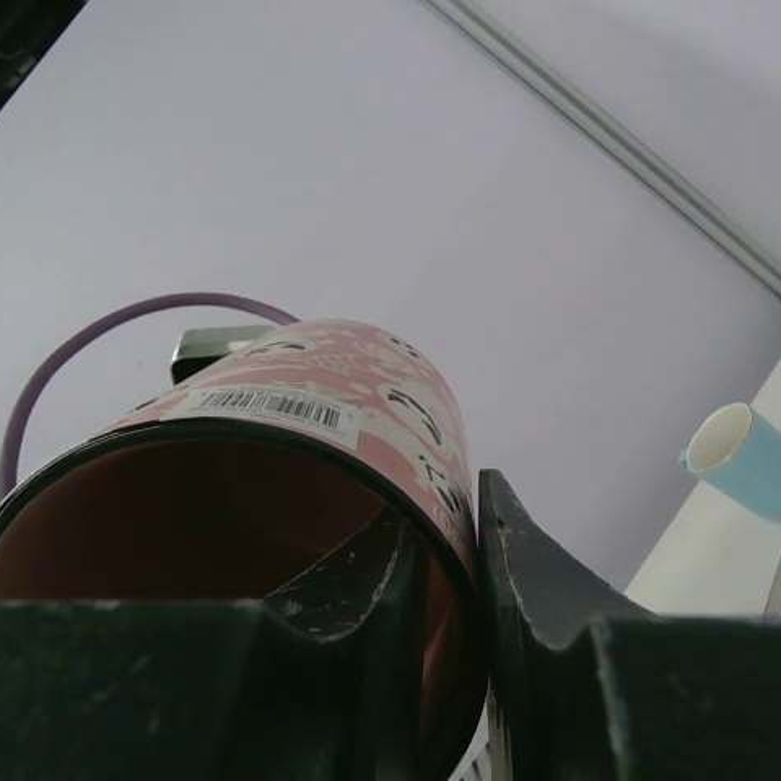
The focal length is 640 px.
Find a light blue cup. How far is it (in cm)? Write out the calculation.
Position in the image: (747, 462)
Endpoints: (729, 496), (777, 430)
Size in the image = sqrt((777 - 729)**2 + (496 - 430)**2) = 82 px
True size ~ 7.7 cm
Distance = focal length * true size / size in the image = 640 * 7.7 / 82 = 60.1 cm
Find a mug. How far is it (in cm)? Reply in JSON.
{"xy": [358, 397], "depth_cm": 12.0}
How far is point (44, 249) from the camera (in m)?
0.725
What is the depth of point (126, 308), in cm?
73.5
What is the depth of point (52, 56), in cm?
71.6
